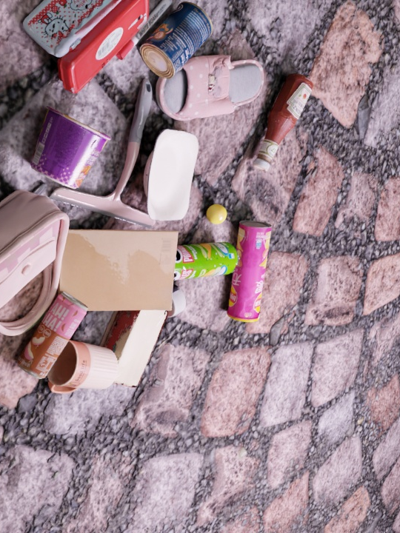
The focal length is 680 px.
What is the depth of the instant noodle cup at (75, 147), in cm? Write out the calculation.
Edge pixels: (47, 109), (109, 140)
Real span across the view ≈ 11.0 cm
Span in pixels = sqrt((109 - 47)^2 + (140 - 109)^2) = 69 px
Distance = focal length * real span / span in pixels = 680 * 11.0 / 69 = 108.4 cm
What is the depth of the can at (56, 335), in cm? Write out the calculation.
Edge pixels: (75, 298), (27, 372)
Real span across the view ≈ 15.2 cm
Span in pixels = sqrt((75 - 27)^2 + (372 - 298)^2) = 88 px
Distance = focal length * real span / span in pixels = 680 * 15.2 / 88 = 117.5 cm
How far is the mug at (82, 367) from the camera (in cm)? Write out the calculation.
Edge pixels: (48, 372), (118, 372)
Real span across the view ≈ 12.5 cm
Span in pixels = 118 - 48 = 70 px
Distance = focal length * real span / span in pixels = 680 * 12.5 / 70 = 121.4 cm
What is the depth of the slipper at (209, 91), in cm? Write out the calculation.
Edge pixels: (155, 93), (264, 75)
Real span across the view ≈ 20.6 cm
Span in pixels = sqrt((264 - 155)^2 + (93 - 75)^2) = 110 px
Distance = focal length * real span / span in pixels = 680 * 20.6 / 110 = 127.3 cm
